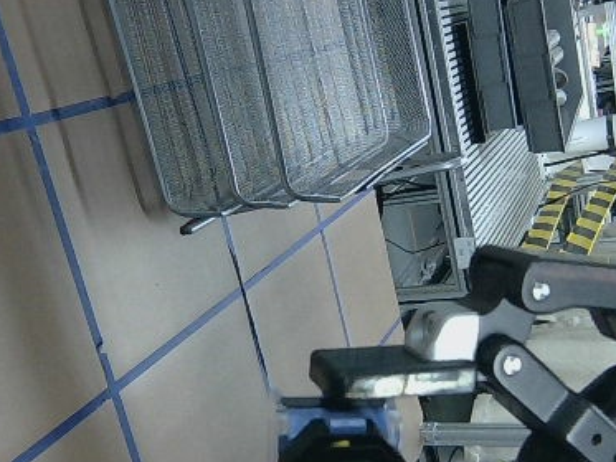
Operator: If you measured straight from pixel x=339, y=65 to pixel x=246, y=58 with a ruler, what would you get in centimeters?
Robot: Approximately 24.1 cm.
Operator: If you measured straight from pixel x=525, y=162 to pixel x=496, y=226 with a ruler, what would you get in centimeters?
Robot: Approximately 52.0 cm.
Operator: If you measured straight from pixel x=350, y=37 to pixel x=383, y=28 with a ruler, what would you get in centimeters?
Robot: Approximately 4.1 cm.
